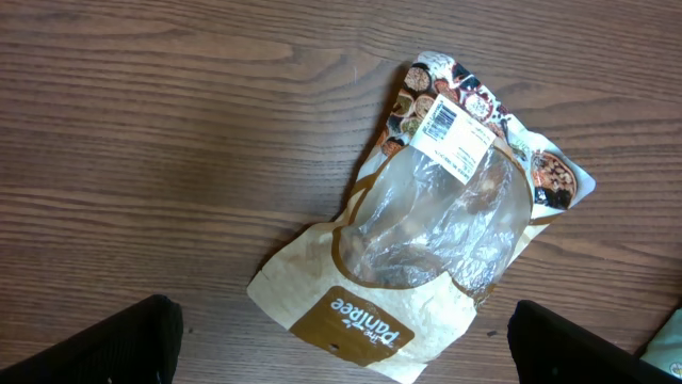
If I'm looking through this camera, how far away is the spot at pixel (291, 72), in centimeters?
25.3 cm
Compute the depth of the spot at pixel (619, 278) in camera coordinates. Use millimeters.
295 mm
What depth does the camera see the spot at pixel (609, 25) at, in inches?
10.8 in
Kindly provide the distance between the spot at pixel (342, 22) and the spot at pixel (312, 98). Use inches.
2.4 in
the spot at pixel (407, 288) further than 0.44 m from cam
no
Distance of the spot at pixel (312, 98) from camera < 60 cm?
yes
